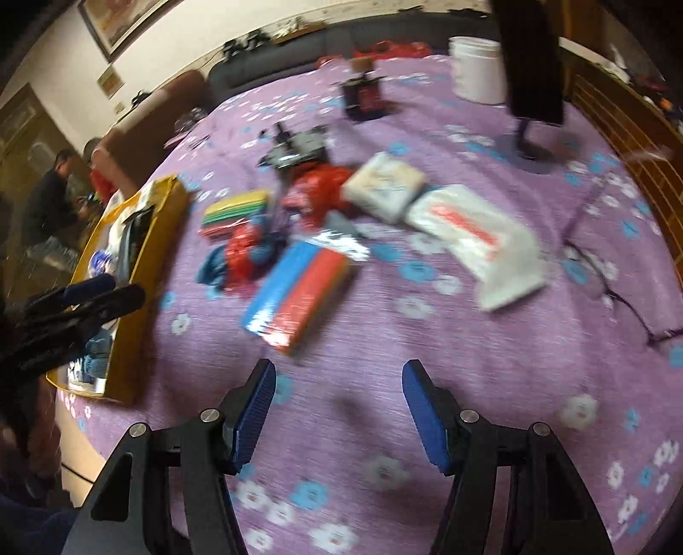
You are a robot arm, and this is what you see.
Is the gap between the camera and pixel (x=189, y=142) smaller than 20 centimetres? no
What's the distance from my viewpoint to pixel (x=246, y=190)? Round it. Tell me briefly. It's about 29 centimetres away.
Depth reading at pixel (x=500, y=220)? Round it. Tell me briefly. Approximately 14 centimetres.
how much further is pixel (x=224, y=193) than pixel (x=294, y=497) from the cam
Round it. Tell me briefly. Looks like 17 centimetres.
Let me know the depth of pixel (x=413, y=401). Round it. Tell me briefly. 10 centimetres from the camera.
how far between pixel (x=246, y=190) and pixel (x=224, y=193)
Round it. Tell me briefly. It's about 4 centimetres.
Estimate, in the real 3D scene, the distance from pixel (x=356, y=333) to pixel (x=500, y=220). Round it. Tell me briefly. About 12 centimetres apart.
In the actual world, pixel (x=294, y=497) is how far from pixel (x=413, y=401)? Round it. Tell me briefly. Roughly 11 centimetres.
